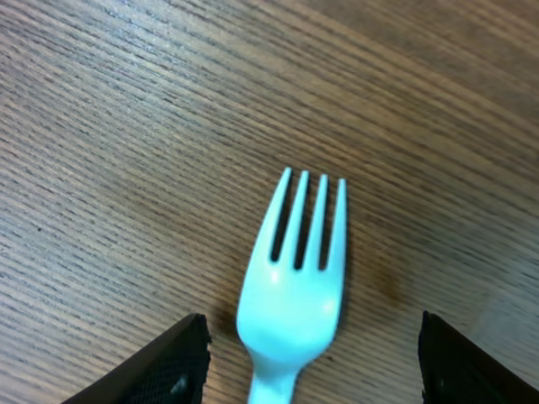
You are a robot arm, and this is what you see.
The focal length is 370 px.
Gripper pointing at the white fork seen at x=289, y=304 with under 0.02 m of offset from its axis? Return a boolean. True
